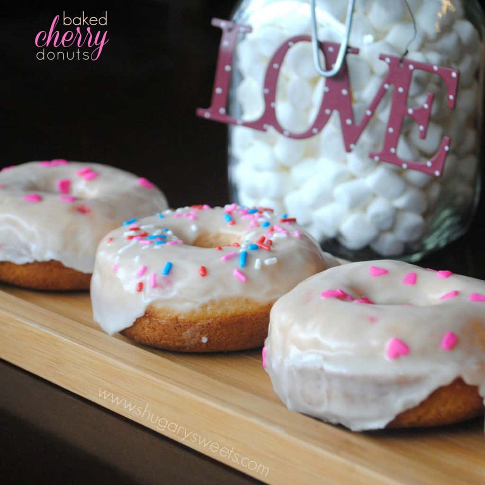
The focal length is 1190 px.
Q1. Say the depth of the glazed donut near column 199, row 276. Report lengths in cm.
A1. Roughly 40.3 centimeters

